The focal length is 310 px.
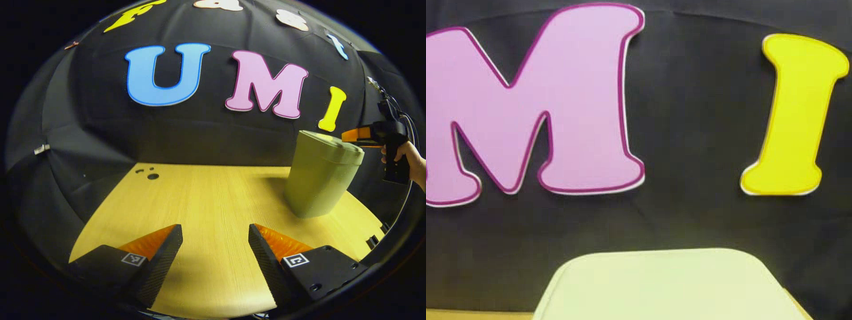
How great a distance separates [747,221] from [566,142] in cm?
32.8

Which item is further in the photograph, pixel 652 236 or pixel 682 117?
pixel 652 236

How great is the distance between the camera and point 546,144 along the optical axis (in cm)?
40.9

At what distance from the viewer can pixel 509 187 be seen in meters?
0.421

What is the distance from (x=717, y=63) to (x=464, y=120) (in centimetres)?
35.5

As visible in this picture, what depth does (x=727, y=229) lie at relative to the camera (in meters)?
0.489

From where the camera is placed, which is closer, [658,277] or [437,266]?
[658,277]

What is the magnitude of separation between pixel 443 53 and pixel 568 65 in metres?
0.189

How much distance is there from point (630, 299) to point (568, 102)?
29.0 centimetres

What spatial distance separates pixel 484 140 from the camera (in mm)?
393

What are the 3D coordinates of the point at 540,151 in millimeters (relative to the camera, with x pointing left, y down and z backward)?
(136, -18, -411)

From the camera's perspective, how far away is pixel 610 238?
0.470 meters

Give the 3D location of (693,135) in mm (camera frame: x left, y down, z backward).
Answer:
(-77, -41, -430)

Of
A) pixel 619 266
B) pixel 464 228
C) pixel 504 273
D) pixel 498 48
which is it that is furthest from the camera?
pixel 504 273

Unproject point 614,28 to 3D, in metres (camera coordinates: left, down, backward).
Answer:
(0.034, -0.202, -0.371)

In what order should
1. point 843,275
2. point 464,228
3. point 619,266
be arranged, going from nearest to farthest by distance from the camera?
point 619,266
point 464,228
point 843,275

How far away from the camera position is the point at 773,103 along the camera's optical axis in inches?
16.50

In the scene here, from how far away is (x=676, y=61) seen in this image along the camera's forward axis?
39.4cm

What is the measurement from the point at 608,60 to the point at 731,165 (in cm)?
24.7

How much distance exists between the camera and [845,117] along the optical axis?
1.433 feet

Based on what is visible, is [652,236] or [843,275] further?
[843,275]

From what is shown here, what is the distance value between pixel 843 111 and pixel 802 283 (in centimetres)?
43.4

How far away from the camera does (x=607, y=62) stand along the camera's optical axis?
385 mm
